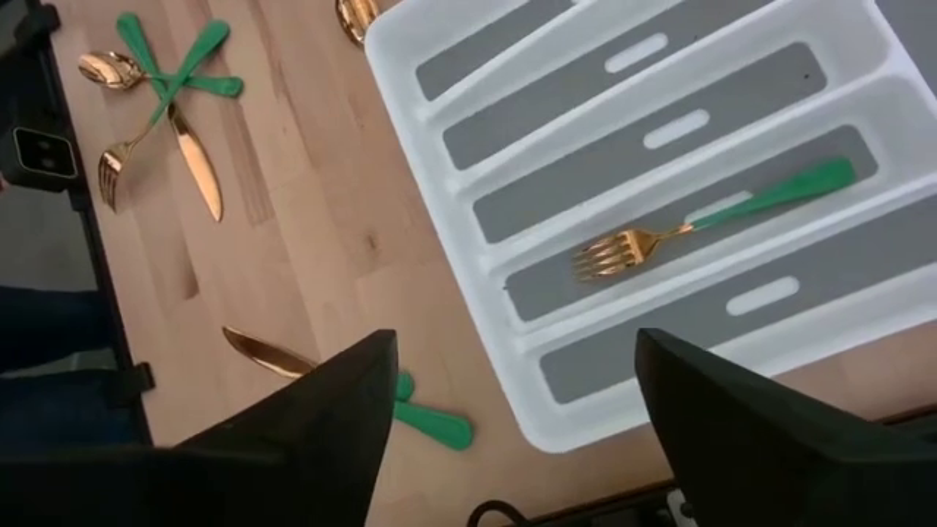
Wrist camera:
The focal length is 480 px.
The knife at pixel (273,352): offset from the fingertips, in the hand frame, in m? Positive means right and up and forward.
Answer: [-0.17, -0.14, +0.24]
